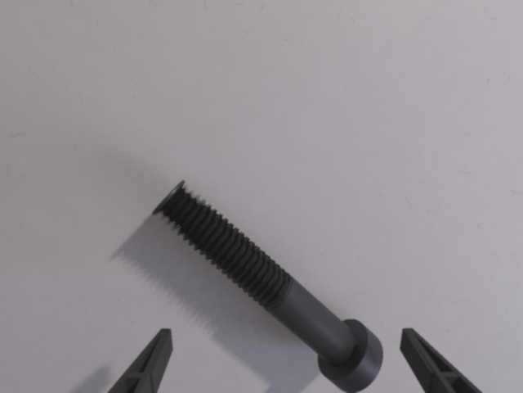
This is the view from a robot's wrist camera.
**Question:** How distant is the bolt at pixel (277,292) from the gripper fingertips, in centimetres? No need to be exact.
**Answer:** 2 cm.

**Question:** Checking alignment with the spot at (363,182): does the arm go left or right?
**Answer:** Right.

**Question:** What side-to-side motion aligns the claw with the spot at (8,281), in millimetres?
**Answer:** Left: 142 mm.

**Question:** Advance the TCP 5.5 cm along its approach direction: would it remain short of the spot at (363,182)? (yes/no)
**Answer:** No.

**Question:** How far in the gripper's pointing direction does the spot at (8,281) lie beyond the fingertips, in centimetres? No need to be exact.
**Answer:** 4 cm.

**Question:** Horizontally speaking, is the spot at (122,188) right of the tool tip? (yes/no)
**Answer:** No.

